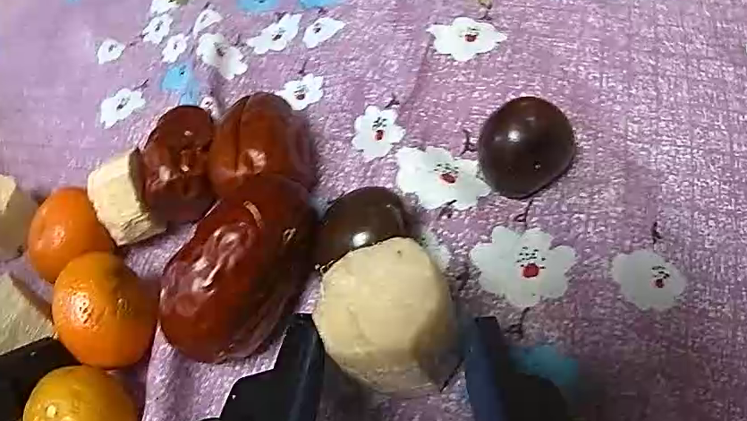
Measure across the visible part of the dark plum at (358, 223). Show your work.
Real size ≈ 2.4 cm
Edges: (317, 239), (406, 205)
Apparent size = √((406 - 317)² + (239 - 205)²) = 95 px
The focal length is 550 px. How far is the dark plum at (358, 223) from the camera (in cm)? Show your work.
Distance from the camera = focal length · real size / apparent size = 550 · 2.4 / 95 = 13.9 cm
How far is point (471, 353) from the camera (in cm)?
10.8
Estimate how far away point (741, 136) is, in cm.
14.4
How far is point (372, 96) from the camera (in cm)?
18.7
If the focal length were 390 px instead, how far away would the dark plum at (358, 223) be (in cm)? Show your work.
Distance from the camera = focal length · real size / apparent size = 390 · 2.4 / 95 = 9.9 cm
